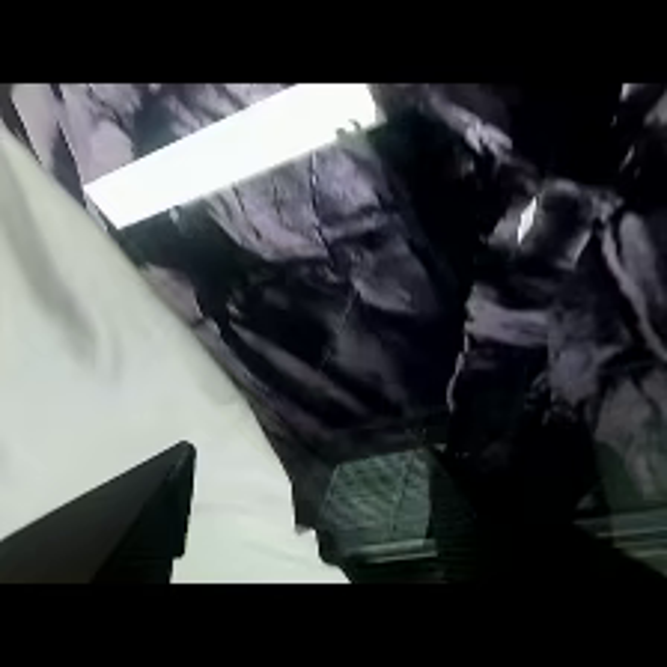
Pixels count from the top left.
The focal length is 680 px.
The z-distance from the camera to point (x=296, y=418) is 327 mm.
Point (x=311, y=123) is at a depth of 238 mm.
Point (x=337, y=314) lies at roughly 283 mm from the camera.
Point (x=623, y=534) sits 308 mm from the camera.
